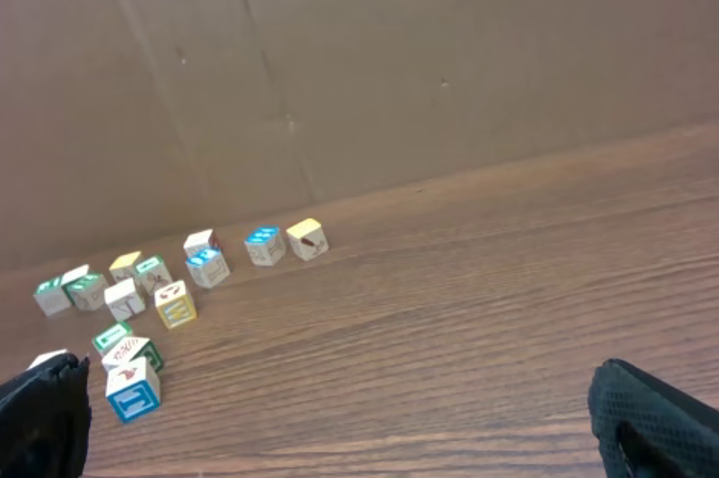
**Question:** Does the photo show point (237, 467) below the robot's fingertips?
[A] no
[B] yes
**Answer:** B

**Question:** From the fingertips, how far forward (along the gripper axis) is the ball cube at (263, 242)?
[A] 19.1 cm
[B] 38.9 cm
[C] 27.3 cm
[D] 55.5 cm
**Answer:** B

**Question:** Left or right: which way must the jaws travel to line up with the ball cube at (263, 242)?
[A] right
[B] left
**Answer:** B

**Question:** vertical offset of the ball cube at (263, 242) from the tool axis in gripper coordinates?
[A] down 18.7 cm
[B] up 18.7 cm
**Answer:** A

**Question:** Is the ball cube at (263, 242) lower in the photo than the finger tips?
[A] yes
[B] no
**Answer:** B

